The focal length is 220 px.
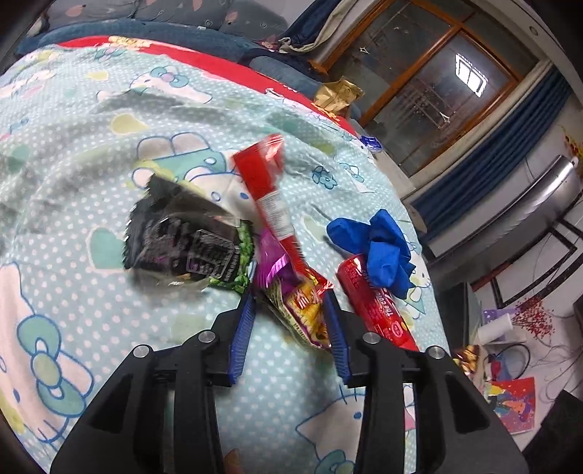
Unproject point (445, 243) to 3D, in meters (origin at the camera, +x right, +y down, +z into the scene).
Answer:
(1.478, 0.031, 1.760)

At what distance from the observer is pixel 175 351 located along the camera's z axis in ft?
0.23

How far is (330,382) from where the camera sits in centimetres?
11.2

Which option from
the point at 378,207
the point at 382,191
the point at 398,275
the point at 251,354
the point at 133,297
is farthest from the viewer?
the point at 382,191

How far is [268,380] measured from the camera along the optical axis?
9.7 cm

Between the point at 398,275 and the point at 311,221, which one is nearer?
the point at 398,275

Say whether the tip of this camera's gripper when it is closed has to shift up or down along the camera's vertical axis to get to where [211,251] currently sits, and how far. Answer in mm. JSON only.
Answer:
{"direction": "up", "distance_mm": 29}

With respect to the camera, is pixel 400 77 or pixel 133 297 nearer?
pixel 133 297

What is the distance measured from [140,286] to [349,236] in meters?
0.14

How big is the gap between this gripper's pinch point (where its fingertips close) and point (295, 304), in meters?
0.01

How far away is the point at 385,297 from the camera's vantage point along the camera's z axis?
5.64 inches

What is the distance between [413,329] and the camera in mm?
186

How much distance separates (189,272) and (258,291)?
0.04m

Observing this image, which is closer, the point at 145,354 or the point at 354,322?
the point at 145,354

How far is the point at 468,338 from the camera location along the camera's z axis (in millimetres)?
632

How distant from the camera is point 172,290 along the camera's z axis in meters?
0.10

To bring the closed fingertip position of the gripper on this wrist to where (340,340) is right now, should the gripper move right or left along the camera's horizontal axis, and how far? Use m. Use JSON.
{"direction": "right", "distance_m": 0.020}

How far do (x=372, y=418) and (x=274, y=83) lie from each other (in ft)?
1.69

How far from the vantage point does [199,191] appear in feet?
0.43

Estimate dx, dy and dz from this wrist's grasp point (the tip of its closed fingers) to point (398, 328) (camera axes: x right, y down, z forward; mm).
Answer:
(74, 26, 0)

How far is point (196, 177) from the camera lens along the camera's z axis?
0.14 metres

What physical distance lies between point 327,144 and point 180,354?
27.7cm

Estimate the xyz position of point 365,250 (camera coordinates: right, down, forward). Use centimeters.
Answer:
(5.8, 0.8, 16.4)

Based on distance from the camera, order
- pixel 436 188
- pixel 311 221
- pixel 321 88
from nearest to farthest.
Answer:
1. pixel 311 221
2. pixel 321 88
3. pixel 436 188

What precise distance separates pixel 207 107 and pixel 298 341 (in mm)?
191

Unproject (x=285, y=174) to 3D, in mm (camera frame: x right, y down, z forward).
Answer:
(-4, -55, 186)

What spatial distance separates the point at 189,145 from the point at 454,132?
7.930 feet
